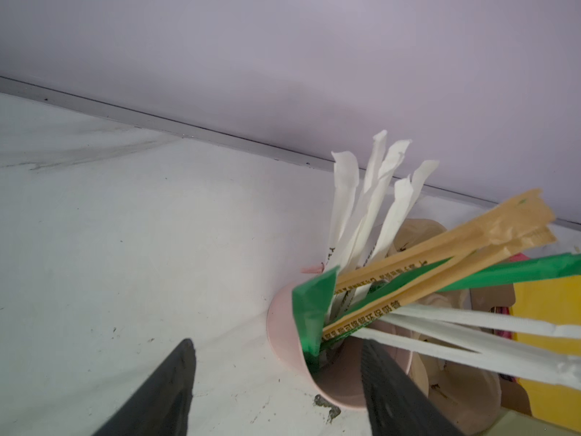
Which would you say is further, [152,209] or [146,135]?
[146,135]

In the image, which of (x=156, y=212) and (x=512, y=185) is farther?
(x=512, y=185)

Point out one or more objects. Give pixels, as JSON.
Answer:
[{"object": "green straw", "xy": [311, 302]}]

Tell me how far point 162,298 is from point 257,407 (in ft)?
0.467

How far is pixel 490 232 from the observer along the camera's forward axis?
0.113 meters

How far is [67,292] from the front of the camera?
23.2cm

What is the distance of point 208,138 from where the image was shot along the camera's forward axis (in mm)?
335

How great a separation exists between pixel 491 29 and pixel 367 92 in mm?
109

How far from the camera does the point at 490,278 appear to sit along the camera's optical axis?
0.514 ft

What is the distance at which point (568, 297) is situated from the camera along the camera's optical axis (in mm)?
354

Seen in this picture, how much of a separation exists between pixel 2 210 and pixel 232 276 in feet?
0.783

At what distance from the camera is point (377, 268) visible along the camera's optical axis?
16.1cm

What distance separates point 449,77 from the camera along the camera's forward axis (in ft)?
0.841

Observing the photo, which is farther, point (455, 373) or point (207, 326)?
point (455, 373)

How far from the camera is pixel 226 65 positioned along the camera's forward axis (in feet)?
0.853

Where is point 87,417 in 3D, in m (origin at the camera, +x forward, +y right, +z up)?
(0.210, -0.178, -0.163)

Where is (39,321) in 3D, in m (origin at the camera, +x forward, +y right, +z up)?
(0.219, -0.232, -0.090)

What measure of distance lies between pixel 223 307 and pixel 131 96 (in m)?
0.273
